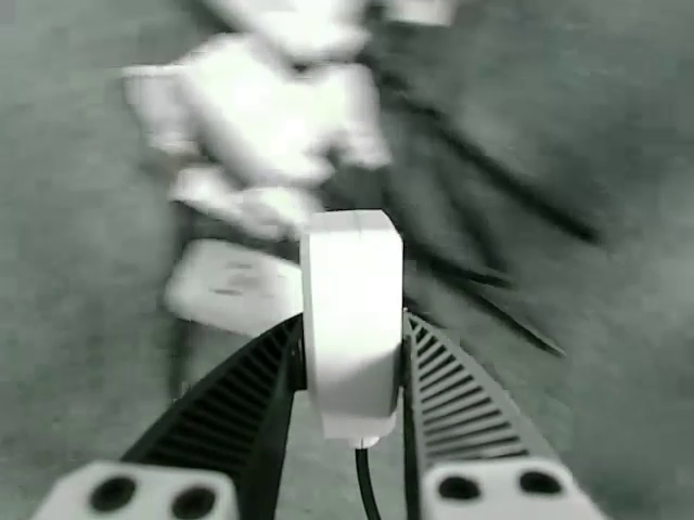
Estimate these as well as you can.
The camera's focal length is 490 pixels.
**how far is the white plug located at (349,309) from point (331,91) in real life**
3.6 in

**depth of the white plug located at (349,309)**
4.4 in

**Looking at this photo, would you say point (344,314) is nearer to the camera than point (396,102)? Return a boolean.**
true

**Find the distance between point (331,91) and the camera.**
6.7 in

